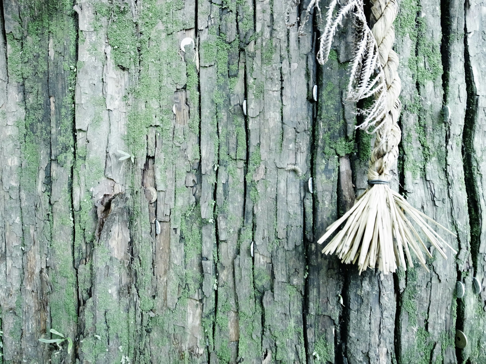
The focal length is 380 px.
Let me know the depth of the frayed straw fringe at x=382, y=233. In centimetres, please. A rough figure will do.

48 cm

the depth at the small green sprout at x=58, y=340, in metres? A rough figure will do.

0.58 m

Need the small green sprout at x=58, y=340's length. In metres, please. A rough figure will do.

0.05 m

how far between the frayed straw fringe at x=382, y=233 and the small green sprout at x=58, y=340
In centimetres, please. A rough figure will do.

50 cm

